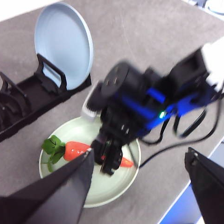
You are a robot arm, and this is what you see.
Operator: The carrot at [74, 150], left or right of the fingertips, and how much?
Robot: left: 5.1 in
Operator: How far forward until the jaws are level with the carrot at [74, 150]?
Robot: 9.9 in
